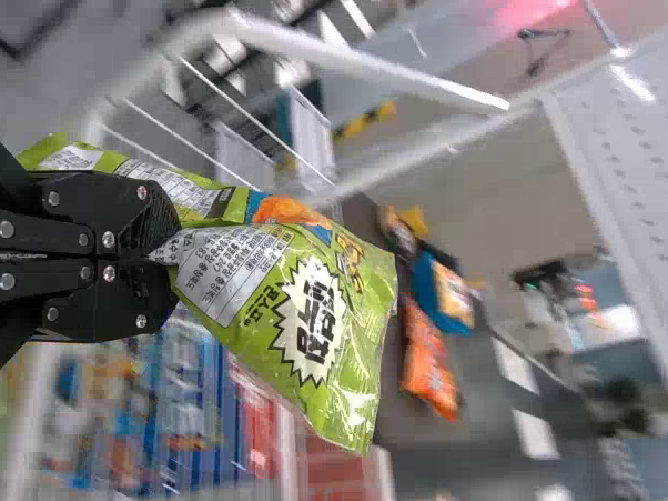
In this image, is point column 448, row 99 over 22 cm away from the camera? Reply YES or NO.
YES
Give an estimate of the distance between point column 181, row 90 and point column 448, row 99. Give it in centimetres.
Approximately 190.1 cm.
So how far is point column 386, row 364 from point column 115, row 42? Give it in centimetres.
Somewhere around 168.7 cm.
I need to know if point column 181, row 90 is closer than 300 cm to the camera. Reply YES or NO.
YES
From the camera, how far is point column 63, row 363? Give it in centimetres.
46.0 cm.
What depth would a depth sensor at the camera report for point column 386, row 364? Give it in centimetres.
The depth is 113.4 cm.
I want to know how far point column 115, row 42 is from the camera. Give it in centimetres.
Its depth is about 179.0 cm.
Which one is more in the foreground, point column 168, row 440 or point column 527, row 176?
Should be point column 168, row 440.
